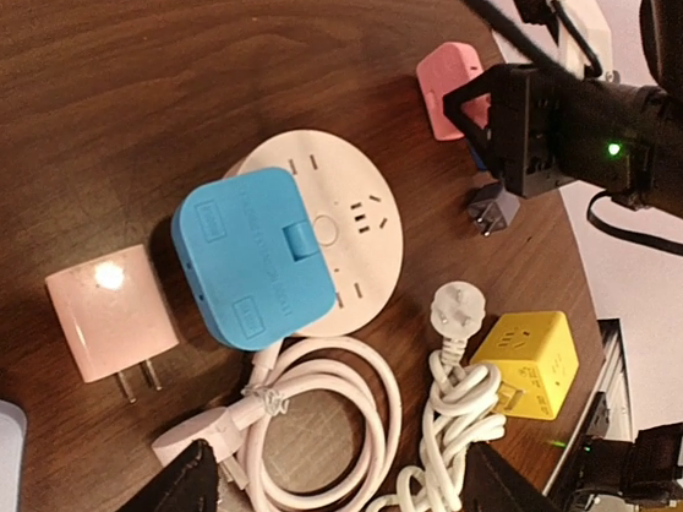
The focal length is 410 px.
- Advancing 100 millimeters: do the gripper fingertips stop short of the blue plug?
- Nope.
- In camera depth, does carrying the yellow cube at 530,363 to the blue plug take it farther from the lens or closer to the lens?
- Closer.
- Tell me whether the round pink-white socket needs to go down or up in the image to reach the small pink adapter.
- Down.
- Which lateral direction should the yellow cube at 530,363 be displaced in so that it is horizontally centred in the frame, the camera remaining stationary?
- Left.
- Assume the blue plug stays where it is. Does the gripper need to move right to align with it?
- Nope.
- To reach the round pink-white socket, which way would the yellow cube at 530,363 need to slide across the image, right or left?
- Left.
- Compared to the small pink adapter, is the round pink-white socket more to the left or to the right in this photo?
- Right.
- camera-relative depth of the small pink adapter versus the yellow cube at 530,363: closer or farther?
- Closer.
